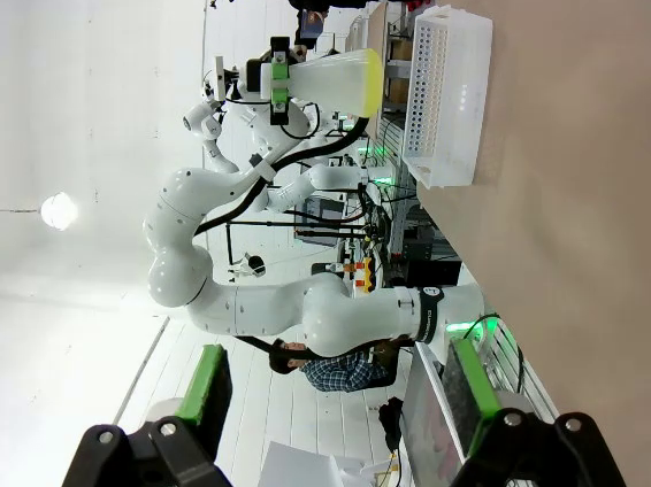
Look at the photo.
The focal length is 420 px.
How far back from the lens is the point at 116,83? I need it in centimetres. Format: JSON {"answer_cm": 396.4}
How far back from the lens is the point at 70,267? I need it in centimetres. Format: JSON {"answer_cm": 418.8}
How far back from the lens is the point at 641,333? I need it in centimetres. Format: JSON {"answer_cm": 25.9}
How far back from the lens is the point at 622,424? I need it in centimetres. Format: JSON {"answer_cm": 26.0}
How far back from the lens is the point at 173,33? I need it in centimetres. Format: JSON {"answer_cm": 385.4}
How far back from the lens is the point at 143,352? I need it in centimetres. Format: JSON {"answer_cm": 314.2}
